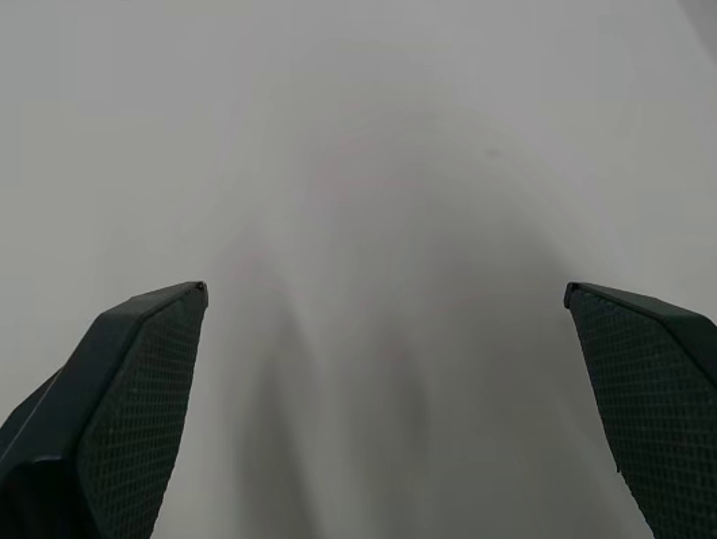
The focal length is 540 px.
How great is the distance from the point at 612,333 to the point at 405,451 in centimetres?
5.3

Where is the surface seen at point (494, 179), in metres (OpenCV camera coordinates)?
(0.038, -0.025, 0.151)

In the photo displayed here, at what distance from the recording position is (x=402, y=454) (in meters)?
0.119

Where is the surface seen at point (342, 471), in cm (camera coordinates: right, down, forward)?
(-0.4, 4.5, 11.9)

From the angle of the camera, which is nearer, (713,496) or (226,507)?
(713,496)

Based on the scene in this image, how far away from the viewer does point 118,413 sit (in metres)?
0.063

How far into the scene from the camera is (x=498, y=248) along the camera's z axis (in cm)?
14.0

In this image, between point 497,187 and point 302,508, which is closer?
point 302,508

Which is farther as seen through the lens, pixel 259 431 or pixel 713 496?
pixel 259 431

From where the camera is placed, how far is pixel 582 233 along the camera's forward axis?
140 millimetres

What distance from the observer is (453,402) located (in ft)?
0.403

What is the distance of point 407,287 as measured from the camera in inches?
5.46

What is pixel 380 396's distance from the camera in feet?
0.414

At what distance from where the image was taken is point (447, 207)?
149 mm

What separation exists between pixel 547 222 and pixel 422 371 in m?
0.052

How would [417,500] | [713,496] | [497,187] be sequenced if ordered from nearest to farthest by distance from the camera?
[713,496]
[417,500]
[497,187]

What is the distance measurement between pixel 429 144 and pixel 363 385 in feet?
0.246

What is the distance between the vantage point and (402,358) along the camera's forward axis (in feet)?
0.426

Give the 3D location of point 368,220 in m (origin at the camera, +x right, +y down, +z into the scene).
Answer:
(0.003, -0.014, 0.150)

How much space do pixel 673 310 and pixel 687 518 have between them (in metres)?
0.029

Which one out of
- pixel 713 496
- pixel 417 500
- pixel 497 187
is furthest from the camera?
pixel 497 187

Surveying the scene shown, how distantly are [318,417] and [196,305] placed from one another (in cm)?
4.6
